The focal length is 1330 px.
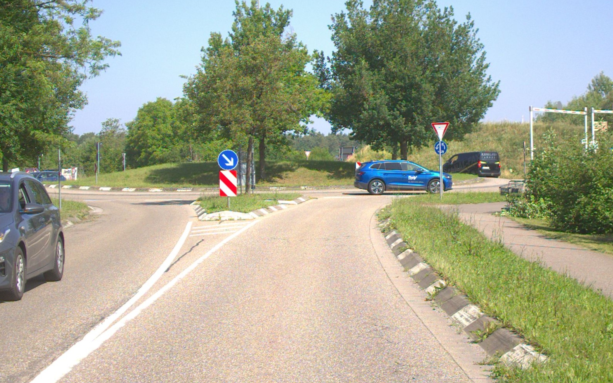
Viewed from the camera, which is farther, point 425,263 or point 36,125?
point 36,125

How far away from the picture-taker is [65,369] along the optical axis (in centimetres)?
973

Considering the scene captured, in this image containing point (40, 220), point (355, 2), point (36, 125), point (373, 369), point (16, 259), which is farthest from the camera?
point (355, 2)

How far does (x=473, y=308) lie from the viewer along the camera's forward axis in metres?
13.3

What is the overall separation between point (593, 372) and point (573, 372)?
5.7 inches

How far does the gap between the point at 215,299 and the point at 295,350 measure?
14.3 ft

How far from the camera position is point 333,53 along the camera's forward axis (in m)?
73.2

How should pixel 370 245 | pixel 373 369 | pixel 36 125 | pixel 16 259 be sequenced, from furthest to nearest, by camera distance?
pixel 36 125 → pixel 370 245 → pixel 16 259 → pixel 373 369

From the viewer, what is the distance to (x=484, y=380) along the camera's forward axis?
9470 millimetres

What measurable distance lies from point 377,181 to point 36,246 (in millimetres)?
46987

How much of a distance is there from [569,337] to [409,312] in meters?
3.68

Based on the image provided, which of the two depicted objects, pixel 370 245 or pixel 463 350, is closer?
pixel 463 350

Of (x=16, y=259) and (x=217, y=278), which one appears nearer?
(x=16, y=259)

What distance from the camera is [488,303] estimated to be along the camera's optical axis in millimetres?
13213

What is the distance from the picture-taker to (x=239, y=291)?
16105 mm

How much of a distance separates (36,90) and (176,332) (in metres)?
33.4

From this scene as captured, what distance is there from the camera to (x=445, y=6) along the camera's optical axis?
73.9 meters

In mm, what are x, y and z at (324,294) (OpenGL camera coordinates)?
(211, -1207, -15666)

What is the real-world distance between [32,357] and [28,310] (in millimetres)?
3544

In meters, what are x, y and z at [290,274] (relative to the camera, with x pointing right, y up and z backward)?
(-0.23, -1.16, -18.60)

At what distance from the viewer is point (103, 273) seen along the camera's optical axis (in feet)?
61.2

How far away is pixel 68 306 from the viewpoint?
46.8 ft

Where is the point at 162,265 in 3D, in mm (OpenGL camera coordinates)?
(-2193, -1112, -20187)
